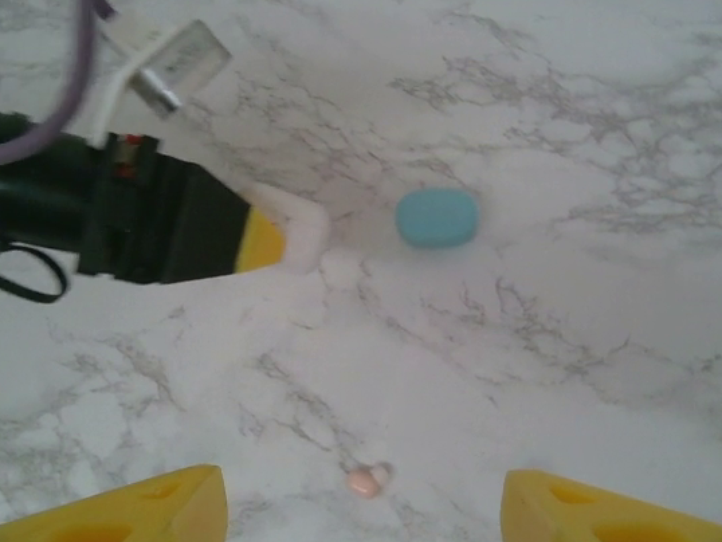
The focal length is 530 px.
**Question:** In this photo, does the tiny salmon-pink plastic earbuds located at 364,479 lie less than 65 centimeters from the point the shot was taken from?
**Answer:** yes

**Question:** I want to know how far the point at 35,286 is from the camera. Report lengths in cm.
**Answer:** roughly 44.7 centimeters

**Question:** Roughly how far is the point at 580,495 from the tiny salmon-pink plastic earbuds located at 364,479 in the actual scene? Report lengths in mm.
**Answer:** roughly 271 millimeters

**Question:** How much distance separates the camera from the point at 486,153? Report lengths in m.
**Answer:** roughly 0.431 meters

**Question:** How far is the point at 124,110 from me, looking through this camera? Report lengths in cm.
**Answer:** roughly 52.3 centimeters

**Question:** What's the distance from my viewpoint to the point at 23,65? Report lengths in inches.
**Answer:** roughly 22.8 inches

